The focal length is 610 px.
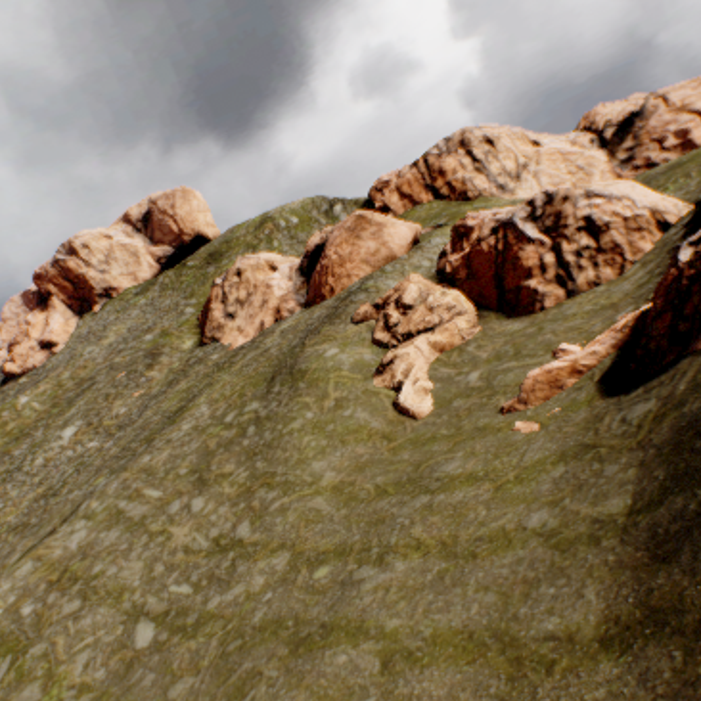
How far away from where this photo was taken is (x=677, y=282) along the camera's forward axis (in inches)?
680

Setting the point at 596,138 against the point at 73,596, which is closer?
the point at 73,596

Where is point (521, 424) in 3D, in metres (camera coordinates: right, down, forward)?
(5.52, 2.44, 19.95)

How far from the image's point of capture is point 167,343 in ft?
186

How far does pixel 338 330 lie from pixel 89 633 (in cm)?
1940

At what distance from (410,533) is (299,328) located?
2381cm

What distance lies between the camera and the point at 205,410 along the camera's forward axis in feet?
114

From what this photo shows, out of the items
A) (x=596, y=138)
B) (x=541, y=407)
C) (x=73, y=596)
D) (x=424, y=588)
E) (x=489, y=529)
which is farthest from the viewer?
(x=596, y=138)

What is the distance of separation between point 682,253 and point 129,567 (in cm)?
2187

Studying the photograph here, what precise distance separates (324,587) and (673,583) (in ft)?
30.8

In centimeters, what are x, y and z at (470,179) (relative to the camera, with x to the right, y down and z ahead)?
(1150, -1647, 6090)

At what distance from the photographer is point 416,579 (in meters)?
14.7

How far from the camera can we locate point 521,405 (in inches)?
835

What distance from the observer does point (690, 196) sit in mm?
33797

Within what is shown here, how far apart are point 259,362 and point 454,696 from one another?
28.5 meters

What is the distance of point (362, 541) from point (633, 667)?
9.83 meters

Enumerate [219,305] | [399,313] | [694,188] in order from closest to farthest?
[399,313] < [694,188] < [219,305]

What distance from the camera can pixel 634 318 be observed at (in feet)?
67.3

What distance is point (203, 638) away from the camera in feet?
56.7

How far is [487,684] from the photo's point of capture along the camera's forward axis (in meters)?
10.5

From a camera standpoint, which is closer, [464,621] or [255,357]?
[464,621]

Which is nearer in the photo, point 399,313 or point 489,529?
point 489,529

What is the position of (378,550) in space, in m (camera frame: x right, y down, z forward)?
(0.75, 5.64, 16.92)
